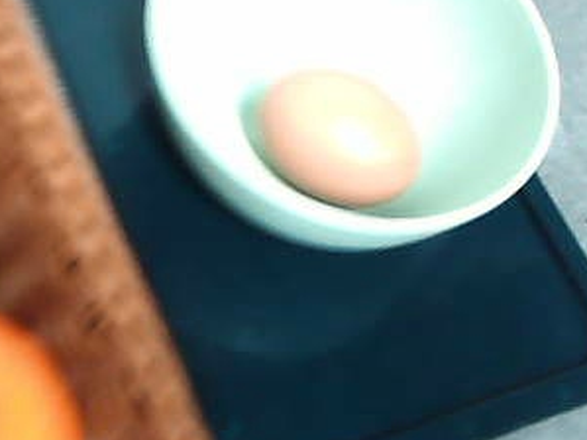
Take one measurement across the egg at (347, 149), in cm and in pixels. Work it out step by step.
True span ~ 6.0 cm
Endpoints: (278, 80), (393, 195)
Apparent span = sqrt((393 - 278)**2 + (195 - 80)**2) = 163 px
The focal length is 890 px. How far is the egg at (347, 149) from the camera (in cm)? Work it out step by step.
Distance from the camera = focal length * true span / apparent span = 890 * 6.0 / 163 = 32.8 cm
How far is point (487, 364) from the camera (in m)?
0.320
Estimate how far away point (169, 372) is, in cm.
23.1
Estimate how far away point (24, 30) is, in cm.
26.6
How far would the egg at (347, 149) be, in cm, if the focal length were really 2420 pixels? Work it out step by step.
Distance from the camera = focal length * true span / apparent span = 2420 * 6.0 / 163 = 89.1 cm
